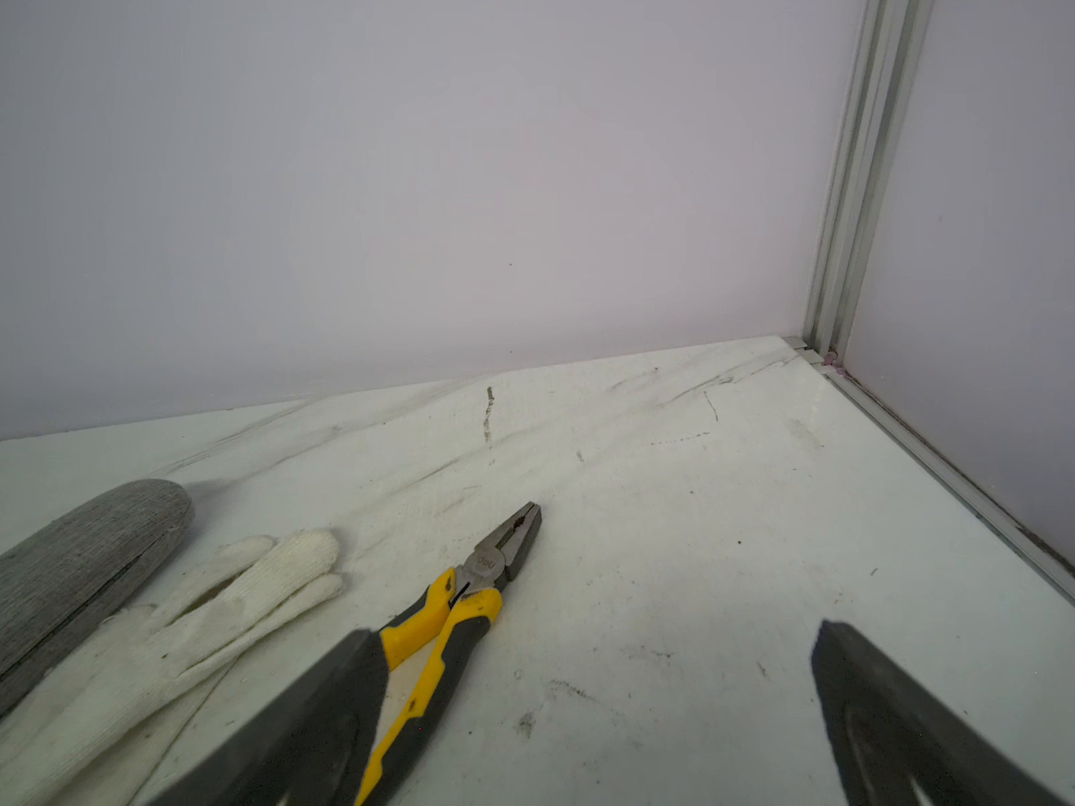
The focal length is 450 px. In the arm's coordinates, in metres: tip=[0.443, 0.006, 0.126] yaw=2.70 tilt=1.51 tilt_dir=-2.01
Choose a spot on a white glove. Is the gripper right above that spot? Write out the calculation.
White glove: at (166, 643)
Going straight down, the gripper lands: below the image
Gap right in the image ≈ -0.187 m
Gap up in the image ≈ 0.061 m
Image right, in the arm's axes = (cos(yaw), sin(yaw)) = (cos(2.70), sin(2.70)) = (-0.904, 0.427)
Image up, in the arm's axes = (-sin(yaw), cos(yaw)) = (-0.427, -0.904)
Move = gap right × image right + gap up × image up = -0.187 × (-0.904, 0.427) + 0.061 × (-0.427, -0.904) = (0.143, -0.135) m
New position = tip + move = (0.443, 0.006) + (0.143, -0.135) = (0.586, -0.129) m
Length of the move = √(0.143² + (-0.135)²) = 0.197 m
Lined up (within 0.02 m)? 0.197 ≥ 0.02, so no
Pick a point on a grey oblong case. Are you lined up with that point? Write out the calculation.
Grey oblong case: at (62, 559)
Going straight down, the gripper lands: below the image
Gap right in the image ≈ -0.252 m
Gap up in the image ≈ 0.091 m
Image right, in the arm's axes = (cos(yaw), sin(yaw)) = (cos(2.70), sin(2.70)) = (-0.904, 0.427)
Image up, in the arm's axes = (-sin(yaw), cos(yaw)) = (-0.427, -0.904)
Move = gap right × image right + gap up × image up = -0.252 × (-0.904, 0.427) + 0.091 × (-0.427, -0.904) = (0.189, -0.190) m
New position = tip + move = (0.443, 0.006) + (0.189, -0.190) = (0.632, -0.184) m
Length of the move = √(0.189² + (-0.190)²) = 0.268 m
Lined up (within 0.02 m)? 0.268 ≥ 0.02, so no
